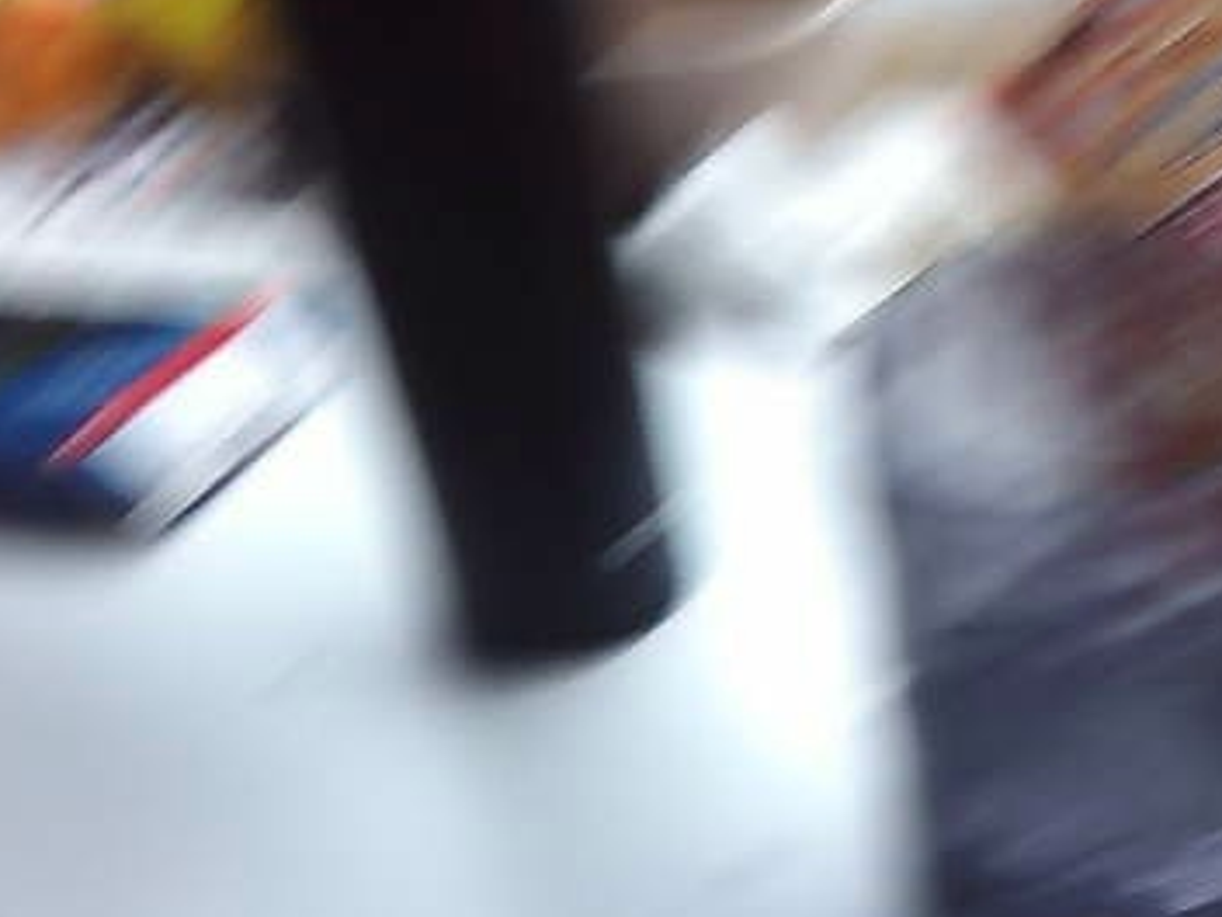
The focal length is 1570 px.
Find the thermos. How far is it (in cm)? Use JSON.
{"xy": [466, 220], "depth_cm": 29.6}
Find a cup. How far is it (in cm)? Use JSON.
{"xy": [1123, 602], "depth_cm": 21.1}
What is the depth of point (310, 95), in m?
0.281
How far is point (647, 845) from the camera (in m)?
0.303
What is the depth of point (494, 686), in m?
0.352
